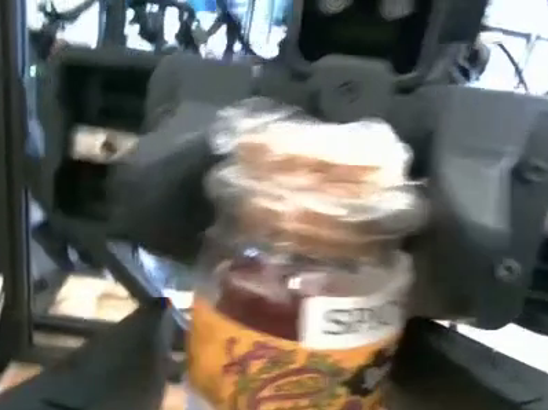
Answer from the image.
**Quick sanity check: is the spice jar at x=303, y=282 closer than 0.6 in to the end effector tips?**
no

